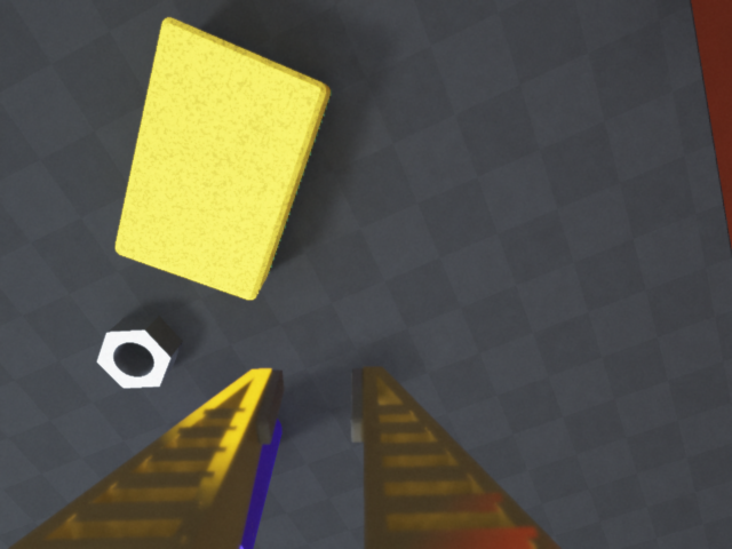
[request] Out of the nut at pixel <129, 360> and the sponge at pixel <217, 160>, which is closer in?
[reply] The sponge
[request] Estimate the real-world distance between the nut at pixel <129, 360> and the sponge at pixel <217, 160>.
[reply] 12.8cm
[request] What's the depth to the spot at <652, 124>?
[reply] 20.0cm
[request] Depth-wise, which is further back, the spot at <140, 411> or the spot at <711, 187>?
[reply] The spot at <140, 411>
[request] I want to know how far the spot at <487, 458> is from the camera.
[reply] 26.9cm
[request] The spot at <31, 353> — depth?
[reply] 24.2cm
